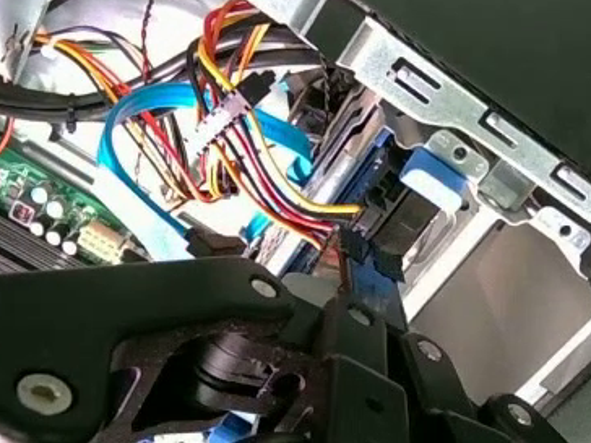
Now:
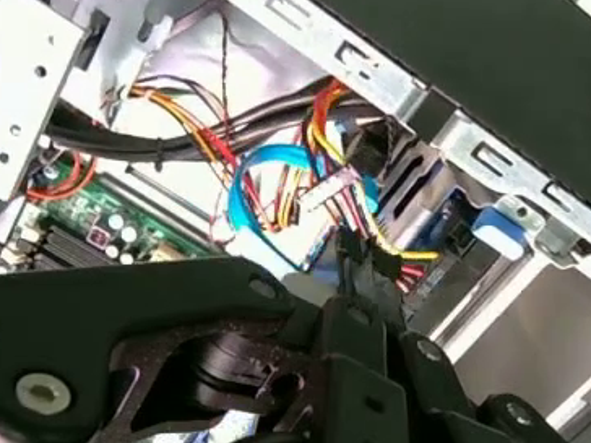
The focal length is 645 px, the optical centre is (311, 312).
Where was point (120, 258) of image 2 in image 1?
[47, 237]
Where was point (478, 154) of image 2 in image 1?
[396, 75]
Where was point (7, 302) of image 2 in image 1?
on the gripper
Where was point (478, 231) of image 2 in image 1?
[406, 177]
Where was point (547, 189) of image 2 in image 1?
[486, 119]
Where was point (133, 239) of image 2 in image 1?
[61, 215]
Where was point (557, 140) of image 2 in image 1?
[493, 52]
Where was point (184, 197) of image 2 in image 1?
hidden
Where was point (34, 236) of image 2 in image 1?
out of view
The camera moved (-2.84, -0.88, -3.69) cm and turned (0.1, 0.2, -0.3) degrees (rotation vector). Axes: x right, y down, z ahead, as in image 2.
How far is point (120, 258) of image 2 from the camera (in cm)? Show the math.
Match in image 1: (47, 237)
Lens distortion: small
Corrected for the turn = (47, 237) rotated by (-0.1, -0.2, 0.3) degrees = (45, 237)
Disparity in x = 45 - 120 = -75 px
Pixels from centre = 45 - 311 = -266 px
Depth = (focal length * move right - pixels from centre * move ahead) / disparity = (645 * (-2.84) - (-266) * (-3.69)) / (-75) = (-1831.8 - 981.54) / (-75) = -2813.34 / (-75) = 37.5 cm
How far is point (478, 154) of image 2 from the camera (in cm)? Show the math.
Match in image 1: (396, 75)
Lens distortion: small
Corrected for the turn = (396, 75) rotated by (-0.1, -0.2, 0.3) degrees = (395, 77)
Disparity in x = 395 - 478 = -83 px
Pixels from centre = 395 - 311 = 84 px
Depth = (focal length * move right - pixels from centre * move ahead) / disparity = (645 * (-2.84) - 84 * (-3.69)) / (-83) = (-1831.8 - (-309.96)) / (-83) = -1521.84 / (-83) = 18.3 cm
